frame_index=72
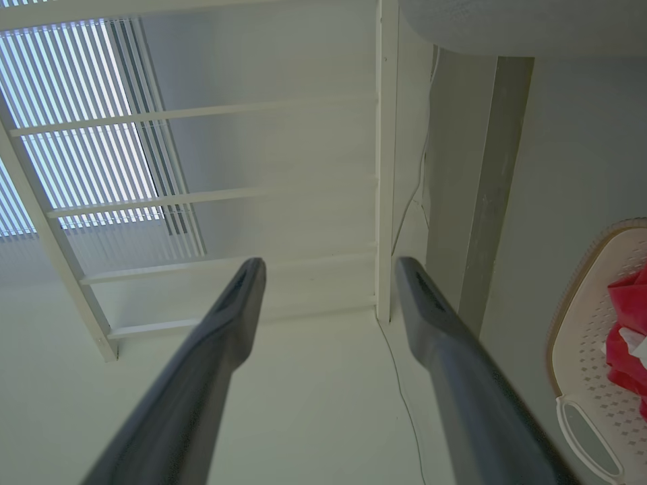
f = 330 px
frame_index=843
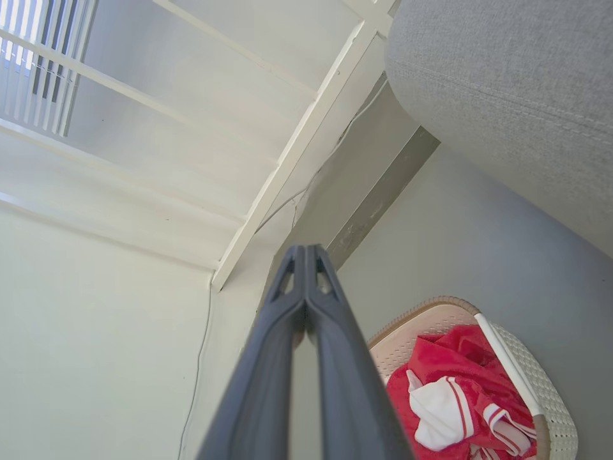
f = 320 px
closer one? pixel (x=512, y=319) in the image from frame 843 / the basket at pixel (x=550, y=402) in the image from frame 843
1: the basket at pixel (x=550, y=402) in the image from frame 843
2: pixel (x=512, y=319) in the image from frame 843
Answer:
1
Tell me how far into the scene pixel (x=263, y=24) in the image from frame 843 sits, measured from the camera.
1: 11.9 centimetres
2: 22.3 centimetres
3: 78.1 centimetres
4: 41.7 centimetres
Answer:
3
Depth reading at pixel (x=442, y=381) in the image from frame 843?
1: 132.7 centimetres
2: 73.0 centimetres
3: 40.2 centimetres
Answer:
3
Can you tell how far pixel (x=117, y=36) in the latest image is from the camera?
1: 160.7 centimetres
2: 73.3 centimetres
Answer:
2
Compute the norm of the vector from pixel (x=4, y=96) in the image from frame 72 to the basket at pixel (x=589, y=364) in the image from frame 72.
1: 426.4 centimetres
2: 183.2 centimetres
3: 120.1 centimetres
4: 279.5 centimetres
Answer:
3
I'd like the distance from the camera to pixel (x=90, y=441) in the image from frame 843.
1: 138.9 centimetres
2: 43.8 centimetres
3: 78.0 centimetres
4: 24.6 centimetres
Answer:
3
